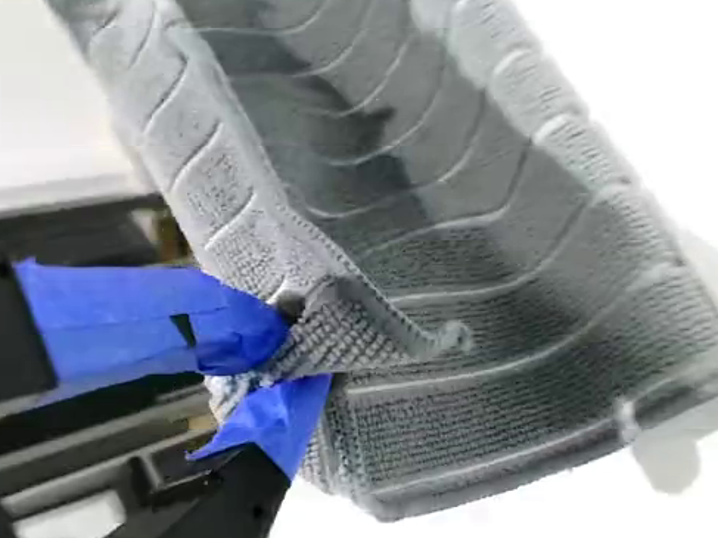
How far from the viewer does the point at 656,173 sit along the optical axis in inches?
6.96

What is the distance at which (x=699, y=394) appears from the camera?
16.2 cm

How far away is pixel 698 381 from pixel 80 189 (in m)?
2.428

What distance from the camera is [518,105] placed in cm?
20.2

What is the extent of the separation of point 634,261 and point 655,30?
59 mm

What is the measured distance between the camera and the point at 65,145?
2.375 m

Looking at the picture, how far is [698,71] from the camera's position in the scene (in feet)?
0.525

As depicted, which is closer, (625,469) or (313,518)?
(625,469)

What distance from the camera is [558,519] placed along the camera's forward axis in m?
0.251

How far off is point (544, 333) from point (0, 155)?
2505mm

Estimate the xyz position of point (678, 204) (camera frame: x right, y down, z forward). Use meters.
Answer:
(0.084, -0.017, 0.173)

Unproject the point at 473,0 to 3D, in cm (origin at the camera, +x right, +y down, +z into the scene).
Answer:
(3.7, -8.5, 21.4)

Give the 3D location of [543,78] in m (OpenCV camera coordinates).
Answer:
(0.055, -0.057, 0.199)

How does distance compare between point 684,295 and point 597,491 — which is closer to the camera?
point 684,295

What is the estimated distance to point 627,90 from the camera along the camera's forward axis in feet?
0.588

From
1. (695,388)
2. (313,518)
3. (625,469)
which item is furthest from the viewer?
(313,518)

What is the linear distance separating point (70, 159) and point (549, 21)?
2.464 metres

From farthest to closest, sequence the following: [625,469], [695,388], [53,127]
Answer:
[53,127] > [625,469] > [695,388]

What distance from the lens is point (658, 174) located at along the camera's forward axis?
17.6 centimetres

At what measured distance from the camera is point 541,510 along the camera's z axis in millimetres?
258

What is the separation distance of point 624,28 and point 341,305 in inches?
4.28

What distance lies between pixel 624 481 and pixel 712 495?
0.033 m

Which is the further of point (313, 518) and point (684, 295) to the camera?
point (313, 518)
